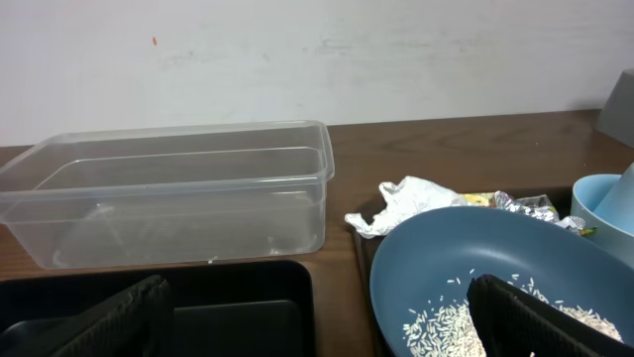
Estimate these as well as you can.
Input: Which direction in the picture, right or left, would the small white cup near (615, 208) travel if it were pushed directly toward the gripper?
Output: left
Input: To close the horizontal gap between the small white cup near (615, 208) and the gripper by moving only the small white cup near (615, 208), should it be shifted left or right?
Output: left
